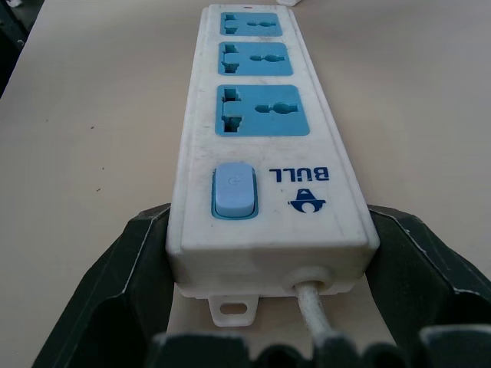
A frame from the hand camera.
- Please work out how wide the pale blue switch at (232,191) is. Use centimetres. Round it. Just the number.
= 1
